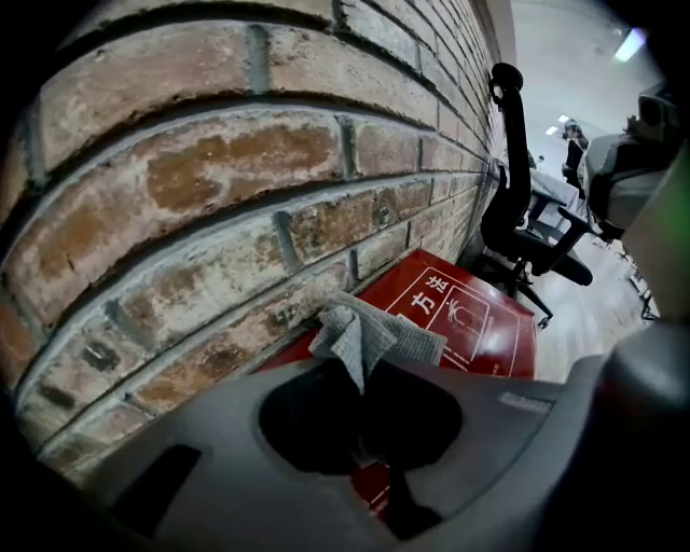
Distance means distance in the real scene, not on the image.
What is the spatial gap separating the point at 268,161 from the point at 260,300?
3.63 inches

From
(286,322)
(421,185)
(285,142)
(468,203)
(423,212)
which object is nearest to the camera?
(285,142)

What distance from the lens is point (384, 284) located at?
172 millimetres

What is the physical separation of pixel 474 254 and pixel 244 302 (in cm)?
145.8

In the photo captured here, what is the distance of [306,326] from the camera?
15.9cm

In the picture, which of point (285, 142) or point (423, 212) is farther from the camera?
point (423, 212)

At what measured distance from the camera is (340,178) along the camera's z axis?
0.113 metres

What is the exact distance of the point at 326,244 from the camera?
0.438 ft

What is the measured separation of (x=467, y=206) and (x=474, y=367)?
0.657 m

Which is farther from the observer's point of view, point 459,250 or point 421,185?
point 459,250

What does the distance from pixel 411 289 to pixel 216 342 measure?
0.596 ft

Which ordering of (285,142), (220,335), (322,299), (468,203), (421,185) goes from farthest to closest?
(468,203) > (421,185) > (322,299) > (220,335) > (285,142)

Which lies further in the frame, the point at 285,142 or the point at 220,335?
the point at 220,335

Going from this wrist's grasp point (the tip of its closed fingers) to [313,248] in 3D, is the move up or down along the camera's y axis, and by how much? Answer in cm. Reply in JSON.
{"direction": "up", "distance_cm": 7.3}

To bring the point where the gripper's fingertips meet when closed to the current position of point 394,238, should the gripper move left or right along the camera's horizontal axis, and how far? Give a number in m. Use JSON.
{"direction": "right", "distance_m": 0.053}

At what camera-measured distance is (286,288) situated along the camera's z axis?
12.3 cm

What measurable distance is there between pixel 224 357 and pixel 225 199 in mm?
117

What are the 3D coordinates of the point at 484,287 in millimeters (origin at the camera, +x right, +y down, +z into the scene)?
(169, 18, 168)

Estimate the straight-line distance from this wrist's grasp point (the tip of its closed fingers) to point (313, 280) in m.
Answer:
0.068

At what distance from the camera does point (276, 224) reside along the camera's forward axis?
96mm

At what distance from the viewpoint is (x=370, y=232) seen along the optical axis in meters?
0.169

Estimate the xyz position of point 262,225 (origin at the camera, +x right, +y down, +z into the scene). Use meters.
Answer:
(-0.052, -0.029, 0.090)

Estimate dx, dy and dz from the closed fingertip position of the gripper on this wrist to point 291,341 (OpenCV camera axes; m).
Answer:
(-0.063, 0.013, 0.037)

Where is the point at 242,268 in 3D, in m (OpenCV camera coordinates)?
(-0.067, -0.003, 0.092)

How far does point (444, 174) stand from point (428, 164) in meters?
0.089

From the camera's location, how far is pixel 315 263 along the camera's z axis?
134mm

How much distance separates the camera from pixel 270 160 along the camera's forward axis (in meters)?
0.075
